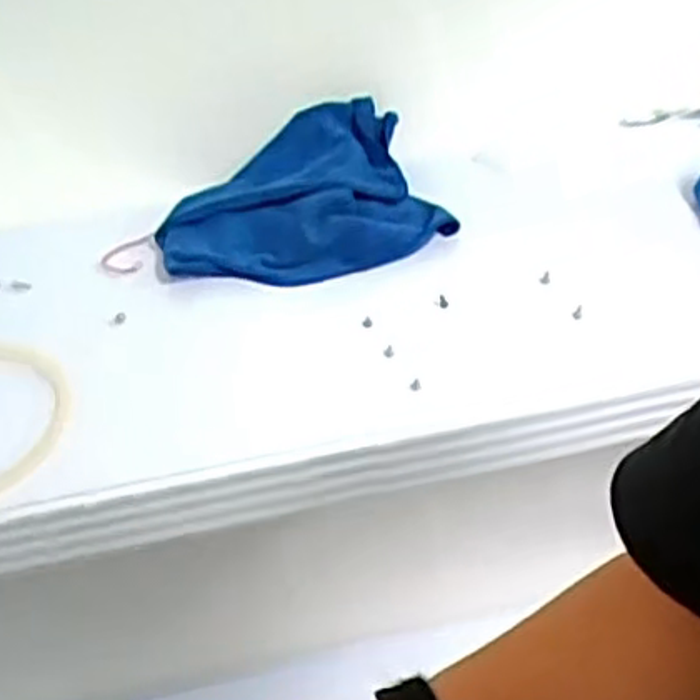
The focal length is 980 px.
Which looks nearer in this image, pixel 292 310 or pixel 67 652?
pixel 292 310

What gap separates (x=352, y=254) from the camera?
0.838 metres

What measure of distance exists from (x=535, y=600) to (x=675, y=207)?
657mm

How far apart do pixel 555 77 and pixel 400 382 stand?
0.389 meters

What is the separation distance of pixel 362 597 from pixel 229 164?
2.031 feet

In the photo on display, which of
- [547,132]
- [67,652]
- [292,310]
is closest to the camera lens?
[292,310]

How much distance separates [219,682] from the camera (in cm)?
135.4

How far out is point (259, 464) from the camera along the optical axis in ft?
2.182

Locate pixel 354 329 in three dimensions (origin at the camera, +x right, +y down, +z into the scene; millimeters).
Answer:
(3, -17, 782)

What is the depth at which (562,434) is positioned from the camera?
0.710 m

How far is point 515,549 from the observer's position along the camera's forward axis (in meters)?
1.299

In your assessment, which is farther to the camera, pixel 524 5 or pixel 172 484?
pixel 524 5

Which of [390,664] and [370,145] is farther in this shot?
[390,664]

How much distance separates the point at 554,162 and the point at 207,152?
1.219 feet

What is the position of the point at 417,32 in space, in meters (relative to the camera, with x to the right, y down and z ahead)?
(0.055, -0.262, 0.812)

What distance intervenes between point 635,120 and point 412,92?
0.281 meters

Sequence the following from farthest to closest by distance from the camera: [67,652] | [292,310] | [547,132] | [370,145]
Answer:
1. [67,652]
2. [547,132]
3. [370,145]
4. [292,310]

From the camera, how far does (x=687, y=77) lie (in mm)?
1028

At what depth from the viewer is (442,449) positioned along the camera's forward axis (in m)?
0.690

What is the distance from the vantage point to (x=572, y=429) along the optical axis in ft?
2.327

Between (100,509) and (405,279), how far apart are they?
32.1 centimetres

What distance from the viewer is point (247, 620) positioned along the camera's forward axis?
1305 millimetres

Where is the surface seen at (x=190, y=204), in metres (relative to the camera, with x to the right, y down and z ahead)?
(-0.144, -0.132, 0.881)
